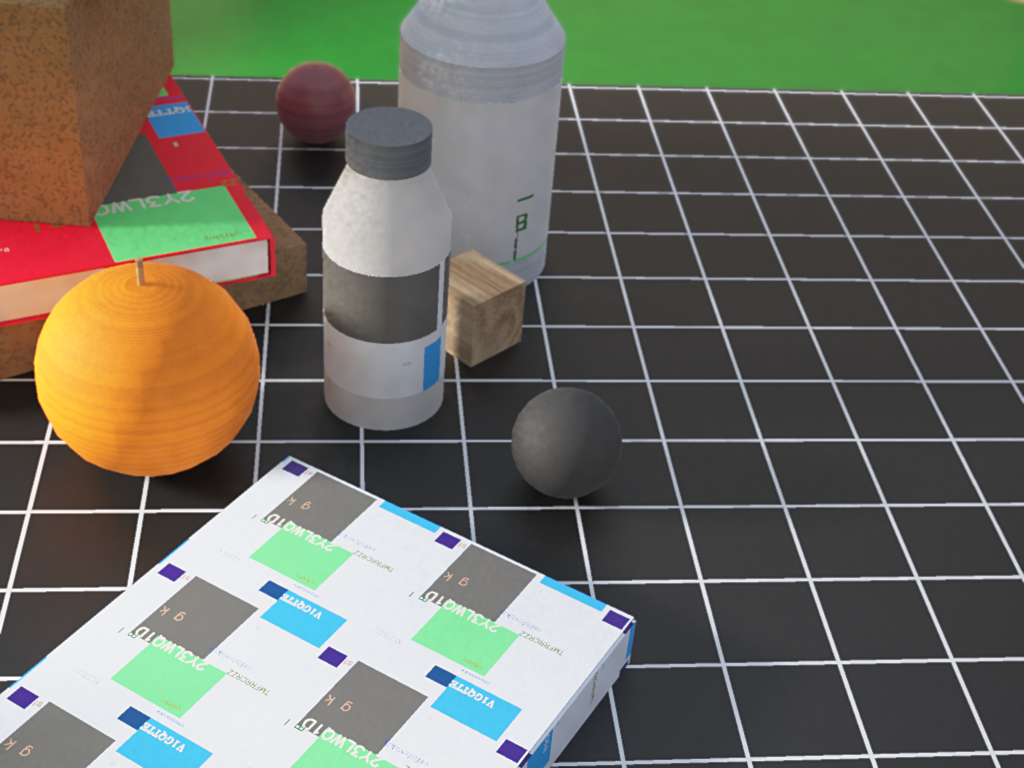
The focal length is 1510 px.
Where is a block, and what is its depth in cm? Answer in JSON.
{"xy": [482, 308], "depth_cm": 59.5}
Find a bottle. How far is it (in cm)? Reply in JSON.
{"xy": [386, 275], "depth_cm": 53.1}
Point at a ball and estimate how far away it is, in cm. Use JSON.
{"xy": [315, 102], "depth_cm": 72.4}
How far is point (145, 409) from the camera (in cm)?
49.9
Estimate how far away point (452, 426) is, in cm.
57.7
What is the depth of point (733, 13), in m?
2.83
